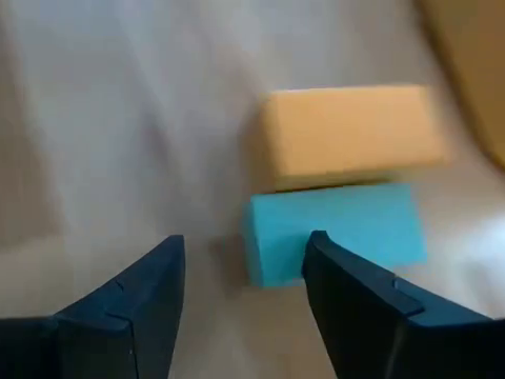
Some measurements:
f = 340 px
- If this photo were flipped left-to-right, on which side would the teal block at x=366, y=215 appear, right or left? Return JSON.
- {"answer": "left"}
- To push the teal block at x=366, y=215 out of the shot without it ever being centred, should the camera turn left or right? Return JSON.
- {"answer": "left"}
